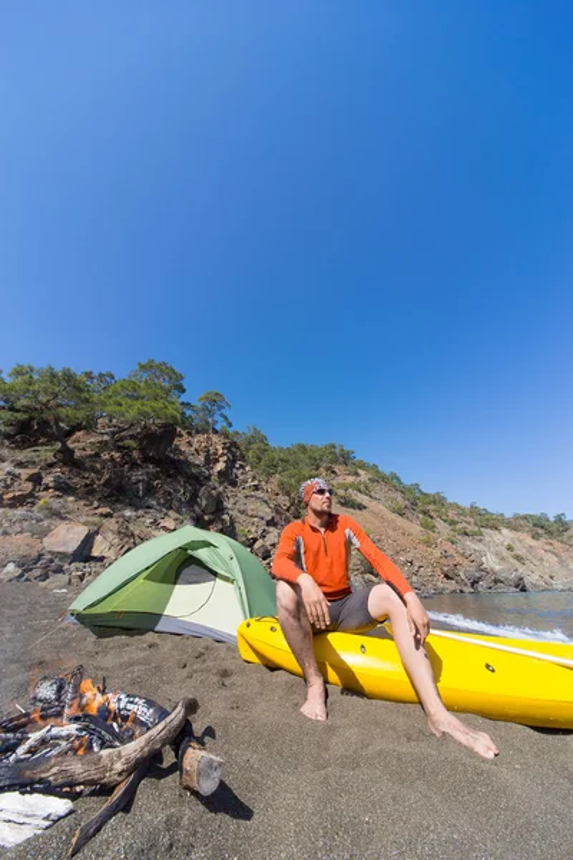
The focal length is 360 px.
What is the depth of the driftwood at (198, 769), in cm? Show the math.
Edge pixels: (200, 744), (200, 796)
Real size ≈ 22.8 cm
Apparent size = 796 − 744 = 52 px
Depth = focal length × real size ÷ apparent size = 360 × 22.8 ÷ 52 = 157.8 cm
